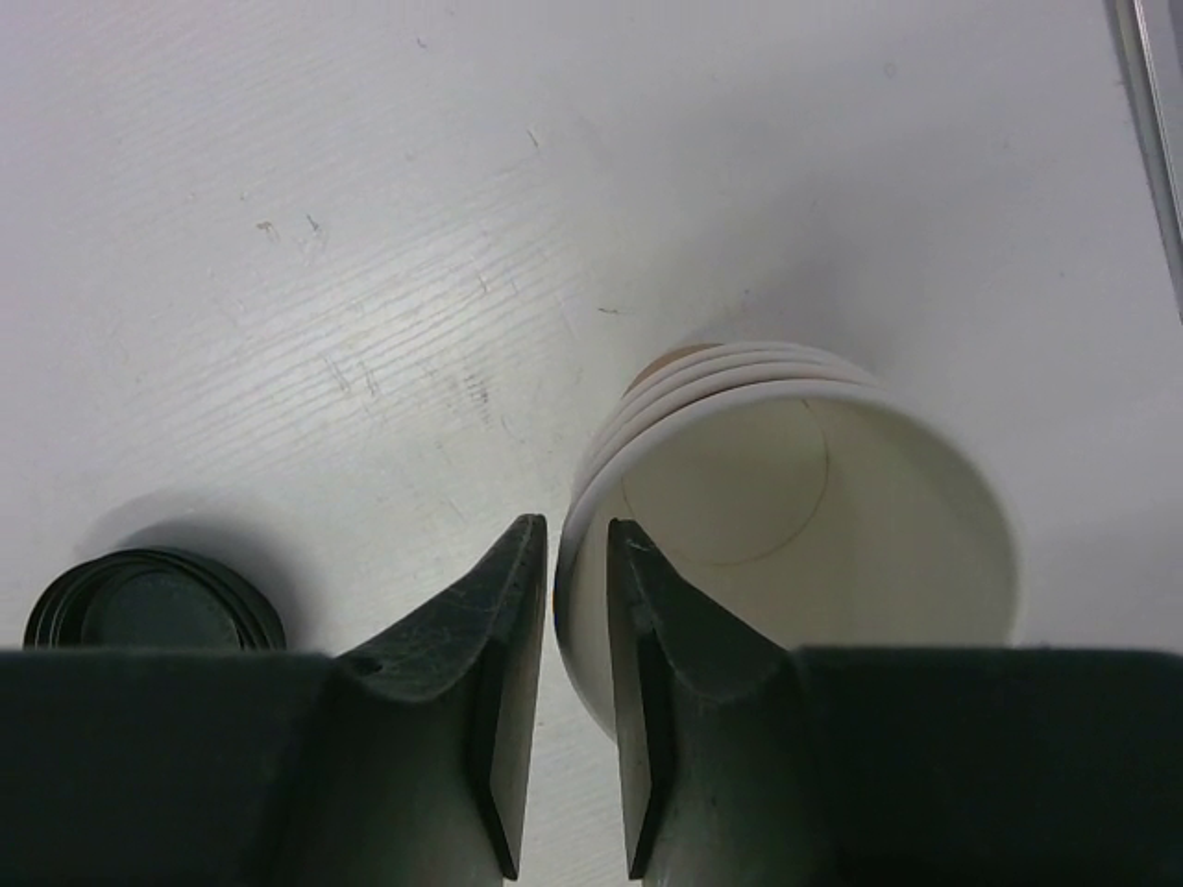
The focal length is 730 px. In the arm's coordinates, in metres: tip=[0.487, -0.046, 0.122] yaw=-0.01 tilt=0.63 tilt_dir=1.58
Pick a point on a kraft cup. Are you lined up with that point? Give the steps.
Kraft cup: at (816, 503)
Where the gripper would land if lowered straight down: (583, 418)
Gap right in the image ≈ 0.065 m
Gap up in the image ≈ -0.010 m
Image right, in the arm's axes = (cos(yaw), sin(yaw)) = (cos(-0.01), sin(-0.01)) = (1.000, -0.010)
Image up, in the arm's axes = (-sin(yaw), cos(yaw)) = (0.010, 1.000)
Move = gap right · image right + gap up · image up = 0.065 · (1.000, -0.010) + (-0.010) · (0.010, 1.000) = (0.065, -0.011) m
New position = tip + move = (0.487, -0.046) + (0.065, -0.011) = (0.552, -0.057) m
Length of the move = √(0.065² + (-0.011)²) = 0.066 m
Lined up (within 0.02 m)? 0.066 ≥ 0.02, so no
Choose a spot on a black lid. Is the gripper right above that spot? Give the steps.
Black lid: at (170, 599)
Where the gripper would land if lowered straight down: (583, 418)
Gap right in the image ≈ -0.151 m
Gap up in the image ≈ -0.067 m
Image right, in the arm's axes = (cos(yaw), sin(yaw)) = (cos(-0.01), sin(-0.01)) = (1.000, -0.010)
Image up, in the arm's axes = (-sin(yaw), cos(yaw)) = (0.010, 1.000)
Move = gap right · image right + gap up · image up = -0.151 · (1.000, -0.010) + (-0.067) · (0.010, 1.000) = (-0.152, -0.065) m
New position = tip + move = (0.487, -0.046) + (-0.152, -0.065) = (0.335, -0.111) m
Length of the move = √((-0.152)² + (-0.065)²) = 0.165 m
Lined up (within 0.02 m)? 0.165 ≥ 0.02, so no
